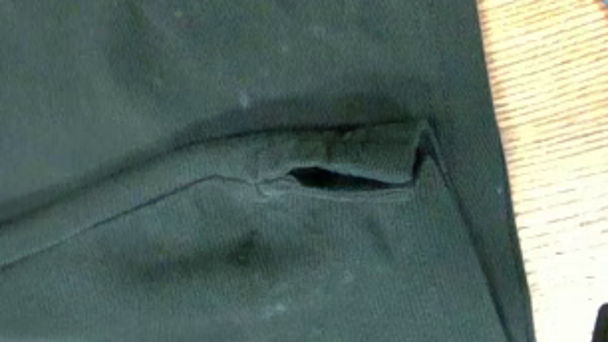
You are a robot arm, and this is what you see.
Along the viewing direction, how far away is pixel (30, 219), in cm? No need to be exact. Say it as you would aloud. Twenty centimetres.
depth of pixel (267, 44)
Measure in cm. No need to be exact. Say it as you would aloud. Nineteen centimetres.
Let me know the depth of pixel (277, 181). Measure in cm. No need to be exact. Say it as you would aloud. Twenty centimetres.
Estimate how far from the lens pixel (203, 341) is. Measure in cm. No need to be exact. Say it as you would aloud. Twenty-one centimetres.
What's the distance from my viewpoint to pixel (563, 158), in cm? No need to be exact. Say it as you would aloud. Twenty centimetres.
Please report the distance between the lens and pixel (336, 287). Measure in cm. No need to be exact. Say it as you would aloud. Twenty centimetres.
